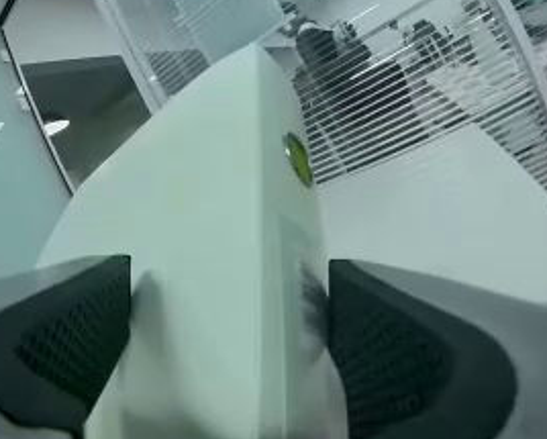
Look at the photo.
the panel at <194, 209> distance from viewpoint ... 86 millimeters
